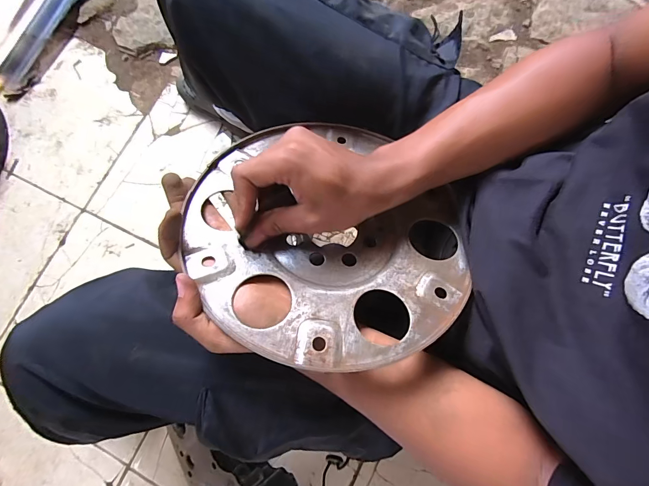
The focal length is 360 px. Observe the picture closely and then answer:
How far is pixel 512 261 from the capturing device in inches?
11.37

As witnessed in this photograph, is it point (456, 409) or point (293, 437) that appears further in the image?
point (293, 437)

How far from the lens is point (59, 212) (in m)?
0.856

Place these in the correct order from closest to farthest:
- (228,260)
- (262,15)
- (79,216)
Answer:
1. (228,260)
2. (262,15)
3. (79,216)

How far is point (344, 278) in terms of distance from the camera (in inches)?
12.42

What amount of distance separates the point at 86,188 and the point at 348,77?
77.2cm

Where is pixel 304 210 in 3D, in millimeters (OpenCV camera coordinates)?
(-16, -27, 296)

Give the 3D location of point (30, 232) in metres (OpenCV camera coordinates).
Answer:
(-0.680, -0.025, 0.846)

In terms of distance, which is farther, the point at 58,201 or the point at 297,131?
the point at 58,201

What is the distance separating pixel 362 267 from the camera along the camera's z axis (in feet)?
1.066

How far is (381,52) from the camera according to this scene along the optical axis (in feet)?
1.214

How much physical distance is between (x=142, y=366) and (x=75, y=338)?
5.7 cm

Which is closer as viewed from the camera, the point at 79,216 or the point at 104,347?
the point at 104,347

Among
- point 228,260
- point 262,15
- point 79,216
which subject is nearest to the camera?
point 228,260

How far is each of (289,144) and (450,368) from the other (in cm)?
23.9

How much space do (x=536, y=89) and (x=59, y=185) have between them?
0.989 m

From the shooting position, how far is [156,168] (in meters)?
0.868

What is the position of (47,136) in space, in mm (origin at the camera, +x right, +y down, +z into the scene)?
(-687, -265, 906)

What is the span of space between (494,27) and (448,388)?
943 millimetres

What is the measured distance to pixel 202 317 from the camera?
0.902 ft

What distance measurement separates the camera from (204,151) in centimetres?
86.6

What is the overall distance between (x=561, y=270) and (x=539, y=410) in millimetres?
106

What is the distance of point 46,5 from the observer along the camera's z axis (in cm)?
94.5
